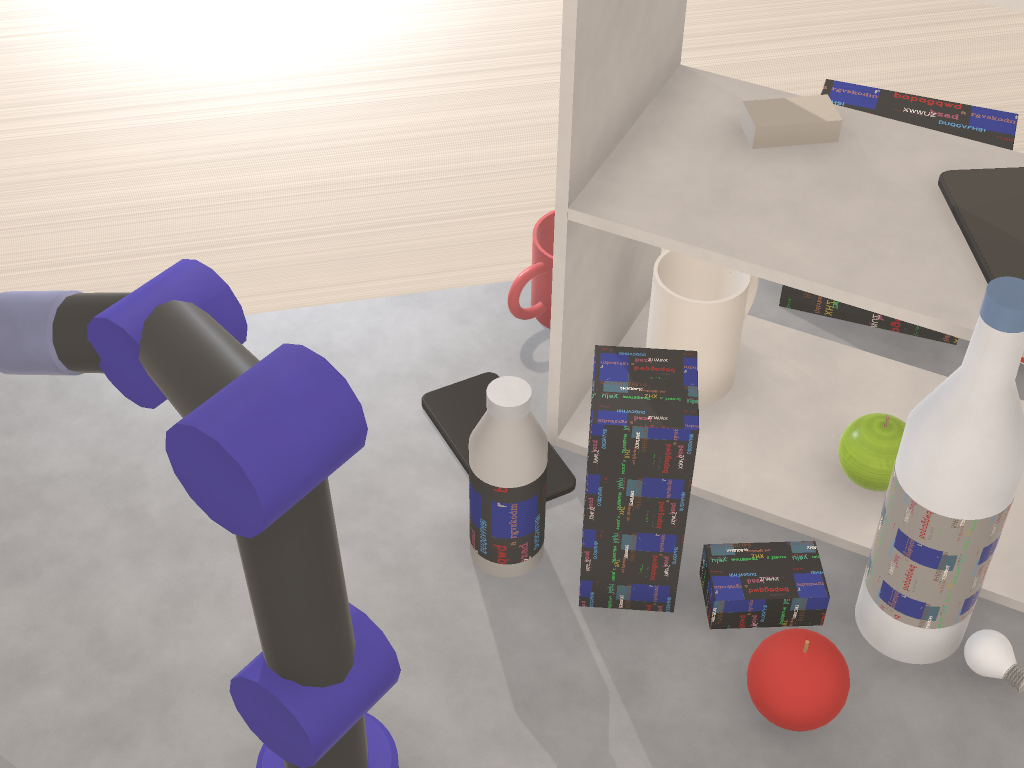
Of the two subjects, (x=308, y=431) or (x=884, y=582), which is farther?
(x=884, y=582)

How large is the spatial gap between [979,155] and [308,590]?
593mm

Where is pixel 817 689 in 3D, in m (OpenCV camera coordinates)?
(0.194, 0.194, 0.933)

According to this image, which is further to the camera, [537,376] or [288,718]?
[537,376]

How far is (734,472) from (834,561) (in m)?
0.104

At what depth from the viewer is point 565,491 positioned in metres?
1.119

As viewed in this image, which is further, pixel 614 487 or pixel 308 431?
pixel 614 487

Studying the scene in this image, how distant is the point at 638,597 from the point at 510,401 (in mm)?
178

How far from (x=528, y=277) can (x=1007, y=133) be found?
0.394m

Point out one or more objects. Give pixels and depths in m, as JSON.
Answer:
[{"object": "bulb", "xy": [993, 657], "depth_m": 0.984}, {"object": "box", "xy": [638, 476], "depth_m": 0.948}]

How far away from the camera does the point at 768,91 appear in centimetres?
111.2

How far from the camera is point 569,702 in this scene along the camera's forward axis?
986 mm

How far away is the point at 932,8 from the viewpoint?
159.4 centimetres

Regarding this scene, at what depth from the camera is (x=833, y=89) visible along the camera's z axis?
46.70 inches

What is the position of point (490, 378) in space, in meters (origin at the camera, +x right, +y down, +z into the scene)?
(-0.018, -0.005, 1.205)

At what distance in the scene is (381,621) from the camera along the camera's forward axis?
1034 millimetres

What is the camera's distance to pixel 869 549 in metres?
1.076

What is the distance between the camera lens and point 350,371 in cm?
122.1
